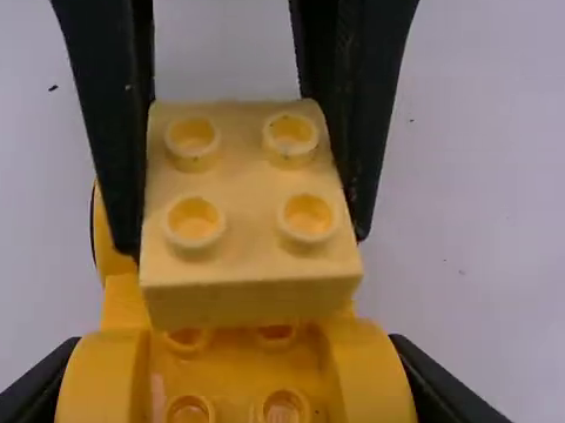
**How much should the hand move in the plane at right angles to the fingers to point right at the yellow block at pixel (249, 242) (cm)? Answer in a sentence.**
To point right at the yellow block at pixel (249, 242), I need to shift 0.1 centimetres to the right and 3.5 centimetres up.

